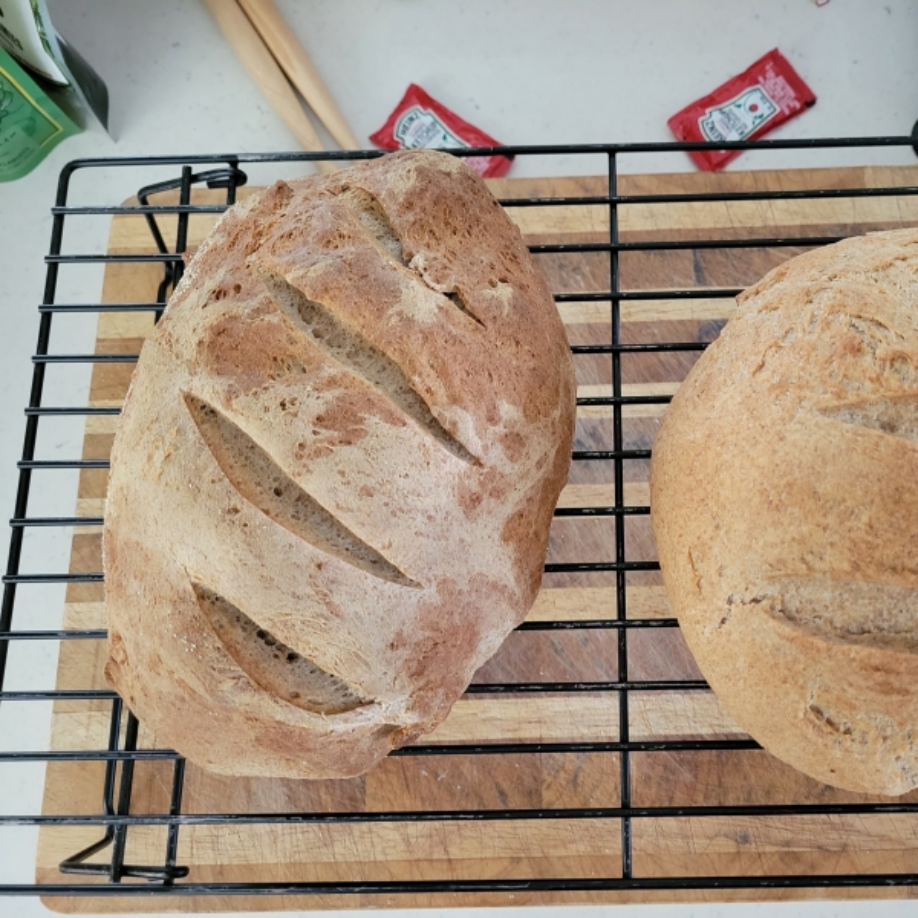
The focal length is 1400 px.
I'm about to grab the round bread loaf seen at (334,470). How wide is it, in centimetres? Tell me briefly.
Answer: Somewhere near 17.0 centimeters.
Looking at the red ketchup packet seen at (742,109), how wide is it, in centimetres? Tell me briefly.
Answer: My estimate is 3.5 centimeters.
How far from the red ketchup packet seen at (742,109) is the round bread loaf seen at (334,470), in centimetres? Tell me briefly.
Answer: I get 37.0 centimeters.
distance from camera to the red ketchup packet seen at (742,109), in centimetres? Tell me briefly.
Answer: I'd estimate 76.5 centimeters.
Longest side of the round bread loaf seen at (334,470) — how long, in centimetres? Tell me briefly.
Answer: Best guess, 25.2 centimeters.
